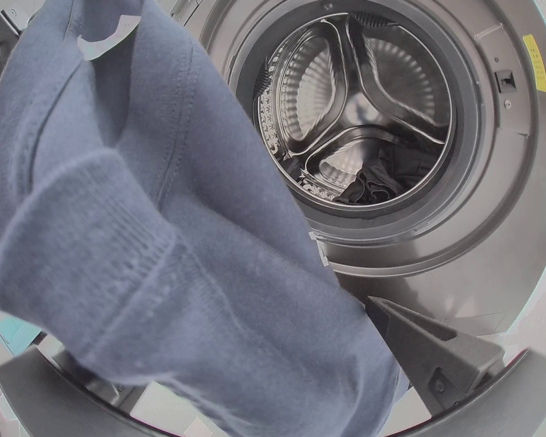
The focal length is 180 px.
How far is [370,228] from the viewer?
0.230 m

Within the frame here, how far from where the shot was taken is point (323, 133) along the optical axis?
0.461 m

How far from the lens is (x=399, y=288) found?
0.800ft

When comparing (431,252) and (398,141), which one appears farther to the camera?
(398,141)

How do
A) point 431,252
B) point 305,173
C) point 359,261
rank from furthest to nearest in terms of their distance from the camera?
1. point 305,173
2. point 359,261
3. point 431,252

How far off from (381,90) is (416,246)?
1.171 feet

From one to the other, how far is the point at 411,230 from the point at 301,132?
43.6 centimetres

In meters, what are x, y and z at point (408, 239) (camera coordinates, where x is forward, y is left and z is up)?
(0.199, -0.178, -0.030)

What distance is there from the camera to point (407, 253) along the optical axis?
0.210m

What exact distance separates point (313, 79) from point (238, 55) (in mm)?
317

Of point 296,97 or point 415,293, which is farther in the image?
point 296,97

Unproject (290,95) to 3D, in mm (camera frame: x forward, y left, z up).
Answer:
(466, -52, 368)

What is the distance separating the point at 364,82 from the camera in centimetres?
31.7

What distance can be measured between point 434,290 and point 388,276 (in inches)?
3.30

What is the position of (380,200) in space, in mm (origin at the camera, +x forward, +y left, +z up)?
(273, -181, 29)

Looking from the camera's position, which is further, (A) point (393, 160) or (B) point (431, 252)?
(A) point (393, 160)

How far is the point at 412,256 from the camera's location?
0.208m

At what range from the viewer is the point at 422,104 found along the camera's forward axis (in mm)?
284

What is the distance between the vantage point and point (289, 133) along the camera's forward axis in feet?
1.754

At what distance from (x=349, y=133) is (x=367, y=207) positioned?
256 millimetres

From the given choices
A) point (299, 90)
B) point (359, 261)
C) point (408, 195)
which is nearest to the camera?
point (408, 195)

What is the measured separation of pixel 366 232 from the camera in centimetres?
23.4

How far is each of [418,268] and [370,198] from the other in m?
0.138
